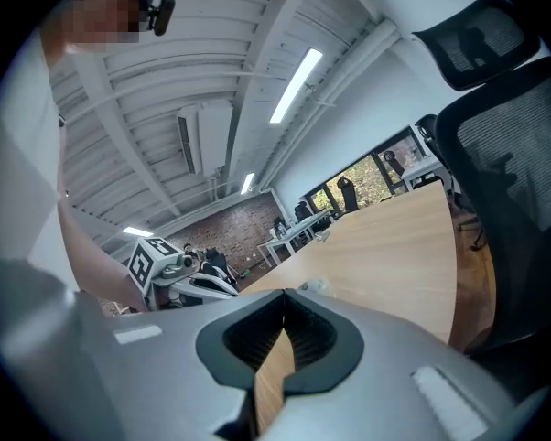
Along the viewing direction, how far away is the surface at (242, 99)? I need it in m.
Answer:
1.52
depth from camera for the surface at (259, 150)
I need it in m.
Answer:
3.38
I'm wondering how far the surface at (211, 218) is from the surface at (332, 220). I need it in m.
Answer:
3.73
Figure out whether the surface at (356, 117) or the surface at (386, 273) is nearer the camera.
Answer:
surface at (386, 273)
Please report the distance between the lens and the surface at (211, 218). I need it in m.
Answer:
4.37
